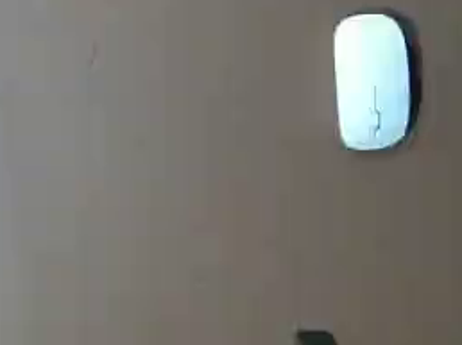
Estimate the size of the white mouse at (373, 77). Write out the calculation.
Physical span: about 11.3 cm
Edge pixels: (373, 13), (373, 149)
Span in pixels = 149 - 13 = 136 px
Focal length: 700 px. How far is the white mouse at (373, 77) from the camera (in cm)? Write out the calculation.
Depth = focal length * physical span / span in pixels = 700 * 11.3 / 136 = 58.2 cm
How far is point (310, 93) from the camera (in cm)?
58.8
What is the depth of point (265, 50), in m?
0.585
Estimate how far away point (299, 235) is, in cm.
60.3
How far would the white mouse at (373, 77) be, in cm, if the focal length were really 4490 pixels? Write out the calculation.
Depth = focal length * physical span / span in pixels = 4490 * 11.3 / 136 = 373.1 cm
